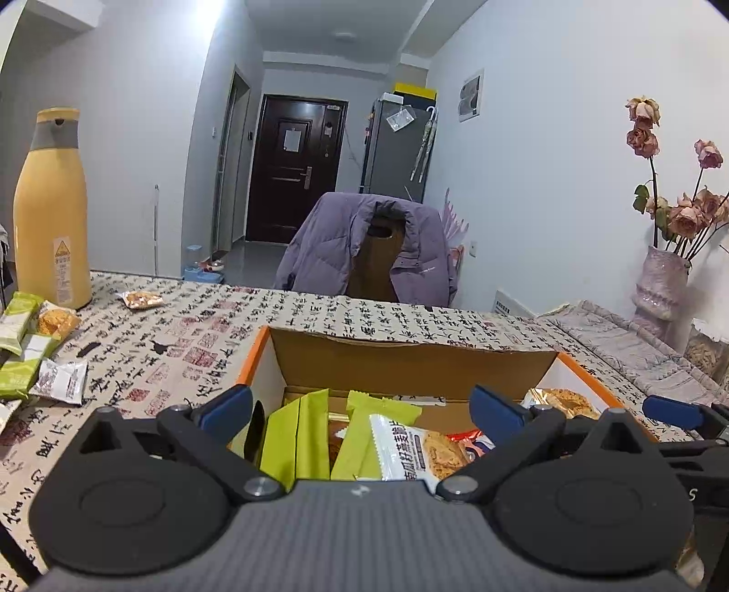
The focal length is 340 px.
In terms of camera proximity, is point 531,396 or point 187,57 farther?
point 187,57

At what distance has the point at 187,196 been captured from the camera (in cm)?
236.5

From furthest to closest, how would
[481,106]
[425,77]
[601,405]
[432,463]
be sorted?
[425,77], [481,106], [601,405], [432,463]

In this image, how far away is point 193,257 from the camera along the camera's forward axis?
270.3cm

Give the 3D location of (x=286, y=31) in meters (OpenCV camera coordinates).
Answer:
(-0.856, -3.090, 2.873)

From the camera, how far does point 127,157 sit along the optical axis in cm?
204.9

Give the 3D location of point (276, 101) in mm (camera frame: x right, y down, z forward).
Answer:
(-1153, -2743, 3931)

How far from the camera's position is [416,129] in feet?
8.955

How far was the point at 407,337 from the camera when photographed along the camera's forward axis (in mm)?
505

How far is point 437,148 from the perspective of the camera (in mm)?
2631

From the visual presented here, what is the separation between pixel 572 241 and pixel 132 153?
2928 mm

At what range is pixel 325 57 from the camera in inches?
141.02

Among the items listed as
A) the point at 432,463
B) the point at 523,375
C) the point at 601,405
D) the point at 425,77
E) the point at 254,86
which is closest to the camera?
the point at 432,463

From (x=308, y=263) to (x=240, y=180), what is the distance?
3.452 meters

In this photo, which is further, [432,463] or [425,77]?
[425,77]

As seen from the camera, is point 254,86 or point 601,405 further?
point 254,86

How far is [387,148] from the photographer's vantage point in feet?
9.136

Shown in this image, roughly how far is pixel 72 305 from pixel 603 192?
139.8 cm

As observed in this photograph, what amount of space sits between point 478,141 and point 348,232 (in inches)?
52.15

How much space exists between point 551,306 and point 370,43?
11.876 feet

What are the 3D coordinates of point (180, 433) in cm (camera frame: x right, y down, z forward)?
(-4.6, 3.3, 7.4)

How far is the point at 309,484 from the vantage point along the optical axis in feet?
0.191

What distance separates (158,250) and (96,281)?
2197 millimetres
